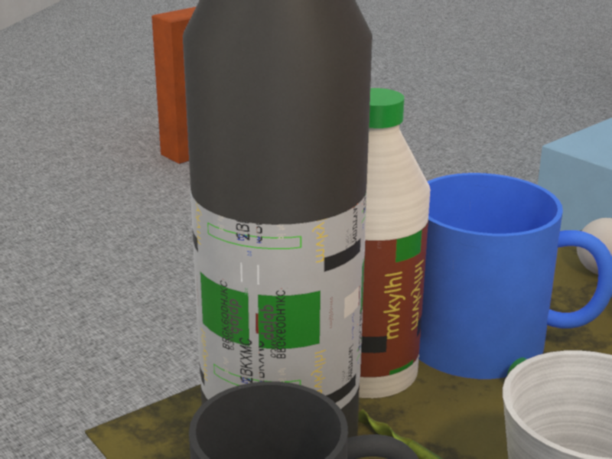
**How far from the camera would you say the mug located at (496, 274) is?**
~0.573 metres

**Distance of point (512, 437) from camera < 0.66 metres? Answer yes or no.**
Yes

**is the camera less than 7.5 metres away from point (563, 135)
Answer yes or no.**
Yes

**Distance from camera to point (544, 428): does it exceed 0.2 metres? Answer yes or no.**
Yes

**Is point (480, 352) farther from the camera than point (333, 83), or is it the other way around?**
Point (480, 352)

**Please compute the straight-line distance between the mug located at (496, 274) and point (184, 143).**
~2.582 metres

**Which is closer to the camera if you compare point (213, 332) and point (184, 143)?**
Point (213, 332)

